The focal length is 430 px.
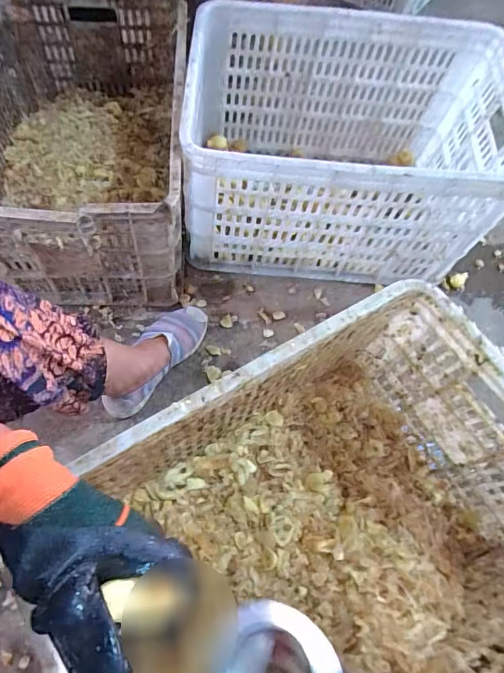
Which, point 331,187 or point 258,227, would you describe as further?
point 258,227

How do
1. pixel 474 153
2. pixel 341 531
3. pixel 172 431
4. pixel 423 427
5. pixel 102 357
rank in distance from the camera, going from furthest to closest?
pixel 474 153 → pixel 423 427 → pixel 341 531 → pixel 102 357 → pixel 172 431

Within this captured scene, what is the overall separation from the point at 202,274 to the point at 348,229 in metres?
0.28

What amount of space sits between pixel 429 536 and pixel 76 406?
486 millimetres

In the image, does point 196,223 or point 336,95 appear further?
point 336,95

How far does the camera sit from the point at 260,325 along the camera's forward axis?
788mm

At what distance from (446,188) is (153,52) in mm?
629

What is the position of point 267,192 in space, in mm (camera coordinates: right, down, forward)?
(20, -214, 645)

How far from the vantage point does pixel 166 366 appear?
2.225 ft

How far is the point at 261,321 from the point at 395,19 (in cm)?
56.5

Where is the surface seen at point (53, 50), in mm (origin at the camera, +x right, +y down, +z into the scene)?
(-388, -553, 795)

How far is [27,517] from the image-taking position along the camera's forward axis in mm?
219

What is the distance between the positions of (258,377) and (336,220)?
357mm

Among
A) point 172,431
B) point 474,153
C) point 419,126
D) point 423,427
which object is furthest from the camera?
point 419,126

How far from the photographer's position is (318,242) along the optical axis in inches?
29.99

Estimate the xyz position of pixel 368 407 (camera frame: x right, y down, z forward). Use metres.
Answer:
(0.179, 0.113, 0.696)

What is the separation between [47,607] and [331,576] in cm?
41.1

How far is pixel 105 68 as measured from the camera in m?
0.86

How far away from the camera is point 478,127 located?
0.80 meters

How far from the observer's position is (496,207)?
0.68 m

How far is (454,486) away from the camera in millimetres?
652

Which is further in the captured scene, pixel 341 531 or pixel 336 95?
pixel 336 95

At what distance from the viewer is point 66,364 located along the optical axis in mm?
432
